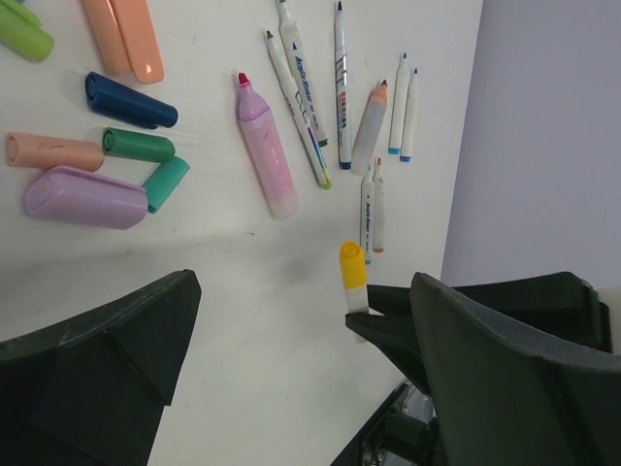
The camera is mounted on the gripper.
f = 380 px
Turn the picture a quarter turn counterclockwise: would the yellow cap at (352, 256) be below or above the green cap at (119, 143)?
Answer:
Above
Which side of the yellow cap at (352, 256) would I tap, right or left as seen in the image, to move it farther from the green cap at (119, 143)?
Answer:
Left
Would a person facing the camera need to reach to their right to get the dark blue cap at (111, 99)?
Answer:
Yes
